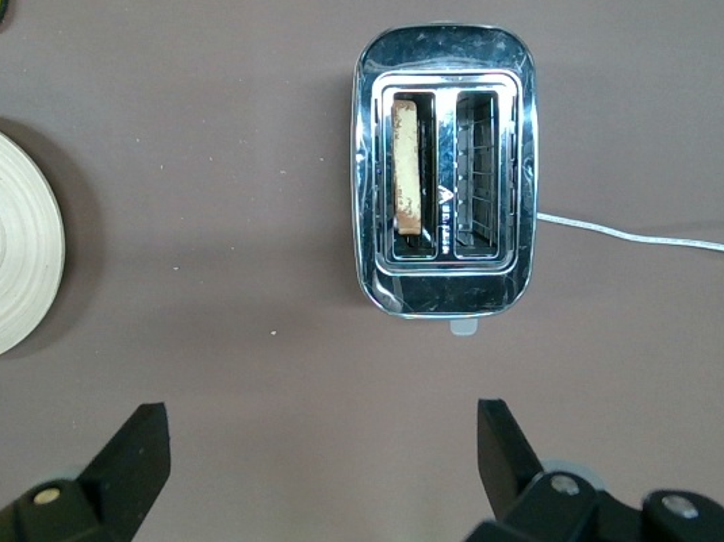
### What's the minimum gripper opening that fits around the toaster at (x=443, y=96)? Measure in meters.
about 0.153 meters

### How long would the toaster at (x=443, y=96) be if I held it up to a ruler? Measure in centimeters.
about 24.5 centimeters

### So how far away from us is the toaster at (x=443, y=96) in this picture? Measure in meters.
about 0.430 meters

